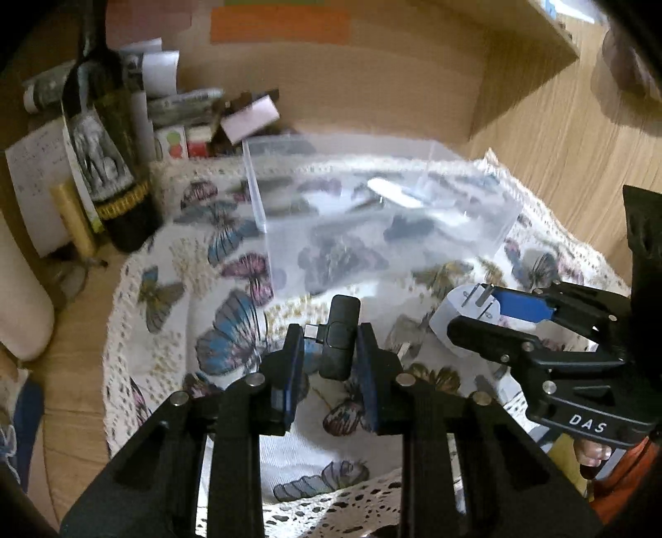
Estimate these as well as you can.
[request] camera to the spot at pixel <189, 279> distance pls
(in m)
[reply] 0.187
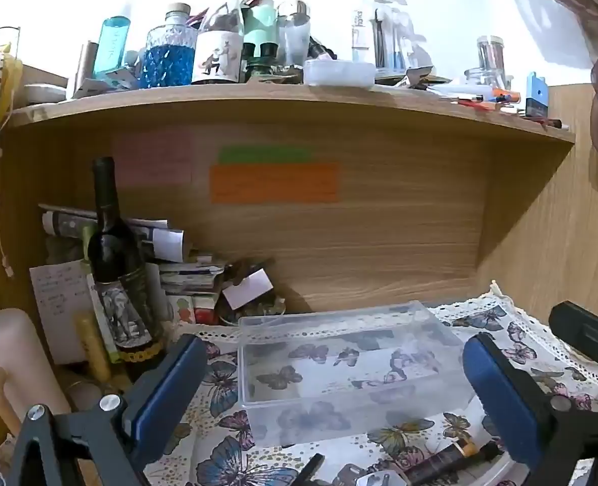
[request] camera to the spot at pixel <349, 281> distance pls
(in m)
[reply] 0.553
